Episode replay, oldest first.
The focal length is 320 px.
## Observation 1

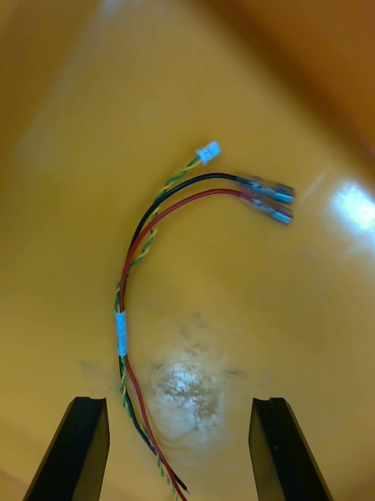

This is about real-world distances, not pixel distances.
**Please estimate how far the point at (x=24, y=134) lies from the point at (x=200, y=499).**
8.7 inches

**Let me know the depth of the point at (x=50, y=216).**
5.2 inches

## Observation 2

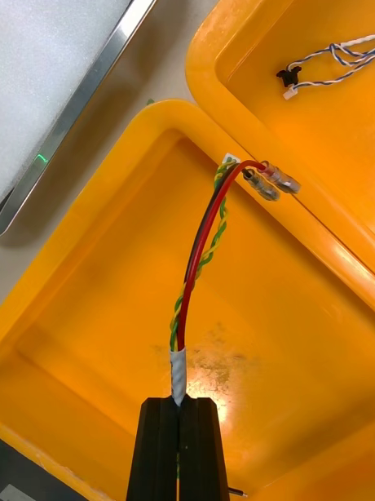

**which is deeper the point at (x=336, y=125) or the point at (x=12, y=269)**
The point at (x=12, y=269)

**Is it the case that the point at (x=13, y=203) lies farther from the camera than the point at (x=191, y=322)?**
No

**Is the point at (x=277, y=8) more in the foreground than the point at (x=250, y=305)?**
Yes

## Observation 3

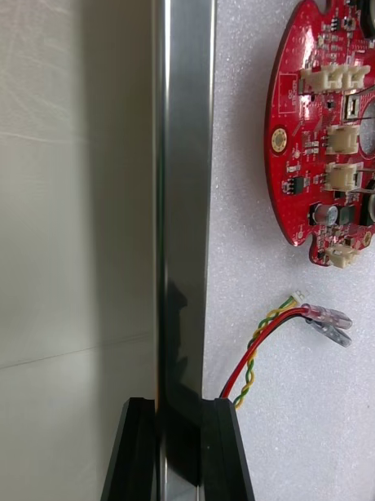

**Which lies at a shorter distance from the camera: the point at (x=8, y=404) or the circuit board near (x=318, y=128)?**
The point at (x=8, y=404)

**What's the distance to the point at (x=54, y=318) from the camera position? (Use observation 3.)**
4.2 inches

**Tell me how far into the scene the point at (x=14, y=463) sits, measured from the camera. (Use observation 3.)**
4.6 inches

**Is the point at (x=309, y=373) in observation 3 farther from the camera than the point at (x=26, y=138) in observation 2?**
No

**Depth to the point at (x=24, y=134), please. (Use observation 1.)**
4.7 inches

